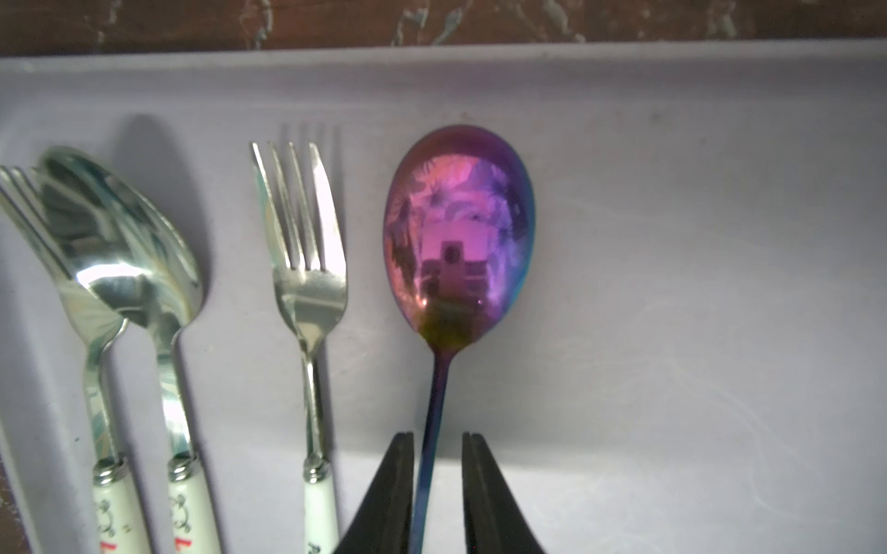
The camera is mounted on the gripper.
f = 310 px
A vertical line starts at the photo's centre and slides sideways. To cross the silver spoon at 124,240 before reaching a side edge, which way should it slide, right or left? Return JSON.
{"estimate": "left"}
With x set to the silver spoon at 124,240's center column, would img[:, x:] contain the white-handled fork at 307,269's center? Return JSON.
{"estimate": "yes"}
